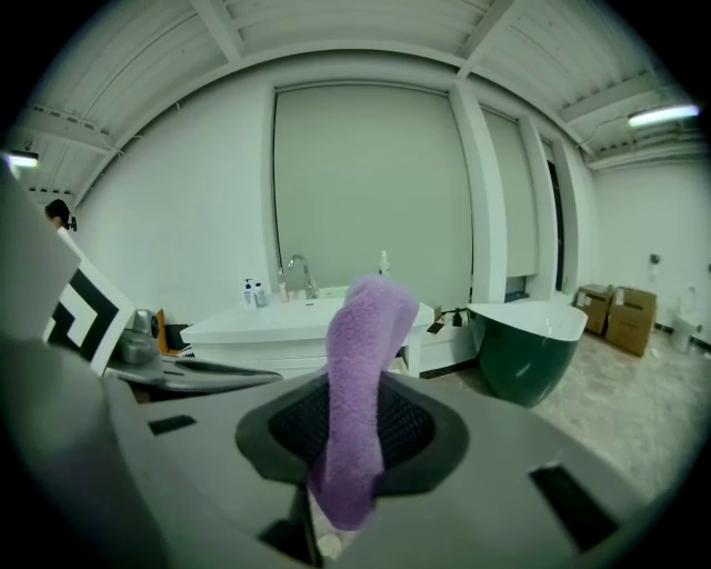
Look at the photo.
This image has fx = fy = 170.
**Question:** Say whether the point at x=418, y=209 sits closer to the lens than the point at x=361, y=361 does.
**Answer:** No

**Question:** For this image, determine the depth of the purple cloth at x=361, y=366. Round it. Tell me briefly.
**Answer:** 9 cm from the camera.

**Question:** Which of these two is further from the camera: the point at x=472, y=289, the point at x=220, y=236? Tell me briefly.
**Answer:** That would be the point at x=472, y=289.

